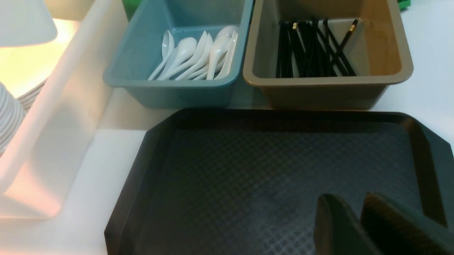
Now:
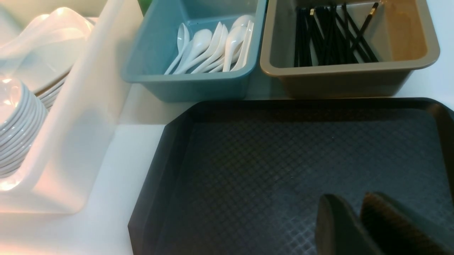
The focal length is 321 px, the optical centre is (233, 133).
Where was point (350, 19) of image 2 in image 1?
[331, 34]
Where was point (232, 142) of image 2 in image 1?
[213, 150]
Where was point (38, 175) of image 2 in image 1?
[13, 177]
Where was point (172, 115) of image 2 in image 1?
[154, 121]
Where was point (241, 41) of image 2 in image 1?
[225, 51]
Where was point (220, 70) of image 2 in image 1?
[204, 78]
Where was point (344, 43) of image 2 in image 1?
[324, 57]
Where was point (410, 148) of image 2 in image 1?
[385, 160]
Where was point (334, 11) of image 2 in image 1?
[316, 26]
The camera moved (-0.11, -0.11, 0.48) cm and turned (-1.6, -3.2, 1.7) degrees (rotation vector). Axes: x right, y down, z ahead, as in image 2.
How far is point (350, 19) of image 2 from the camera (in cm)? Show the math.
In image 1: (331, 34)
Lens distortion: small
Corrected for the turn = (331, 34) rotated by (1.6, 3.2, -1.7) degrees = (349, 19)
Parallax in x = 349 - 350 = -1 px, too small to triangulate
Estimated depth ≈ 59.8 cm
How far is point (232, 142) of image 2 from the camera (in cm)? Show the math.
In image 1: (213, 150)
Lens distortion: small
Corrected for the turn = (213, 150) rotated by (1.6, 3.2, -1.7) degrees = (231, 141)
Parallax in x = 231 - 232 = -1 px, too small to triangulate
Estimated depth ≈ 50.3 cm
